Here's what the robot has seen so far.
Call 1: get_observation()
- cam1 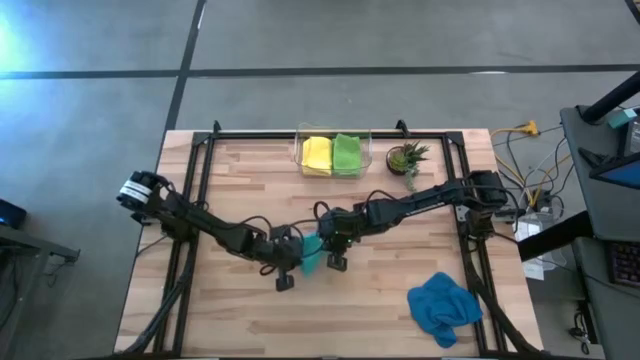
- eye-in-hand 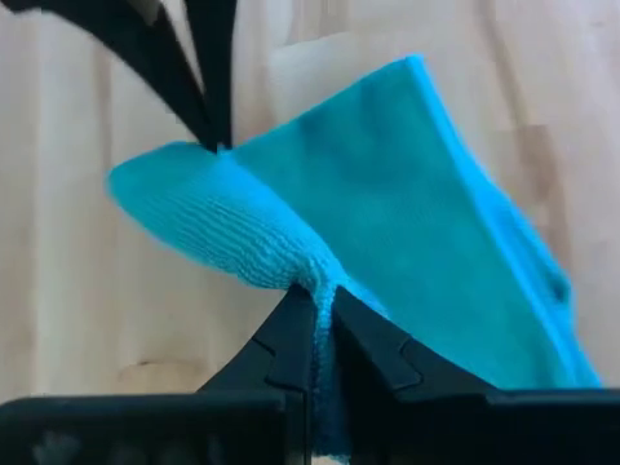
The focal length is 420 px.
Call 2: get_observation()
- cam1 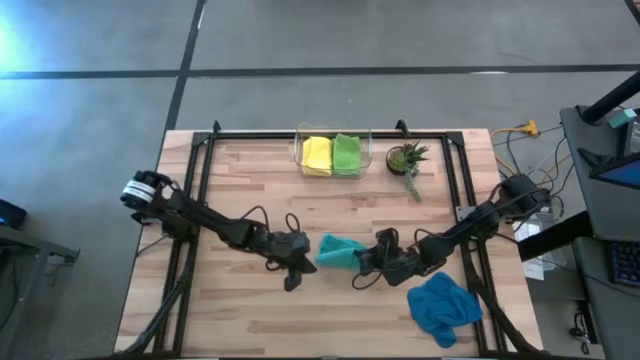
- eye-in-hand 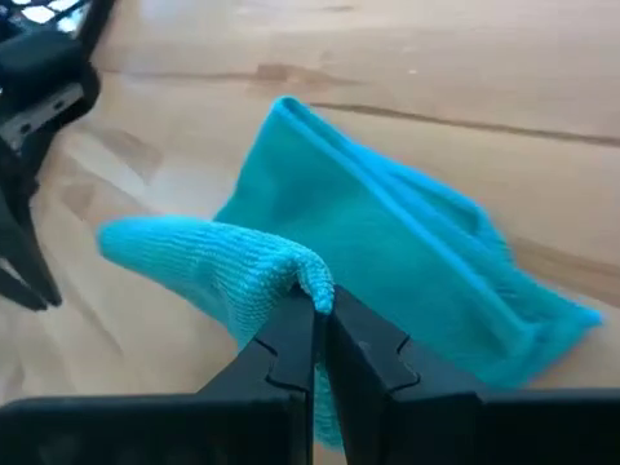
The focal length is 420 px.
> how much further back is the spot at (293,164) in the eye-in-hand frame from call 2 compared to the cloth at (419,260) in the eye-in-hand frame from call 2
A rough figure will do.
4 centimeters
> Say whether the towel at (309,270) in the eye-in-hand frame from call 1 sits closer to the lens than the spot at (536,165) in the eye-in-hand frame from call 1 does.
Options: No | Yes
Yes
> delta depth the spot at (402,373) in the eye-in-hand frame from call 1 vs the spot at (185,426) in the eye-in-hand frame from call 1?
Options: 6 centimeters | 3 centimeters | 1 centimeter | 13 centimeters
3 centimeters
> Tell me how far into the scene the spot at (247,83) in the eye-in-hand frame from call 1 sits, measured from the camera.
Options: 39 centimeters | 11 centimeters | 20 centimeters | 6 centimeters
20 centimeters
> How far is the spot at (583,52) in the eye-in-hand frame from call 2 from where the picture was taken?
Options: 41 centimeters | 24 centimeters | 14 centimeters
14 centimeters
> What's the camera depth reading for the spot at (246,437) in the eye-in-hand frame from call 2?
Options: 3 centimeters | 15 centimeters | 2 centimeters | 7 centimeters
3 centimeters
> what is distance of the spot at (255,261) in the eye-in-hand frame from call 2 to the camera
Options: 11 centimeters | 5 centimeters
11 centimeters
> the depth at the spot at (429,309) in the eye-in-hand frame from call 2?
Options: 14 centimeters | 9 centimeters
14 centimeters
